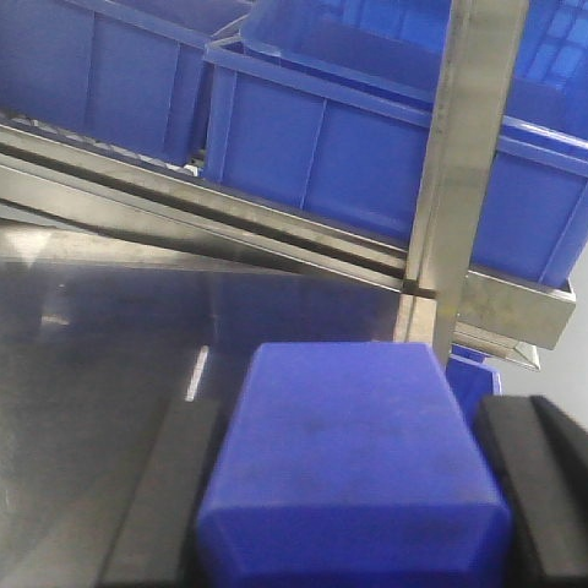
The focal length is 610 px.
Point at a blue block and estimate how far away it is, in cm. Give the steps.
Pixel: (352, 478)
Endpoints: (217, 465), (485, 465)
Size in the image = 485 − 217 = 268 px
Physical size ≈ 3.8 cm
Distance = focal length × physical size ÷ size in the image = 610 × 3.8 ÷ 268 = 8.6 cm
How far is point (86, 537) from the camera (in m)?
0.083
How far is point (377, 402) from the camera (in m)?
0.100
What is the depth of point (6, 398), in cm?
42.6
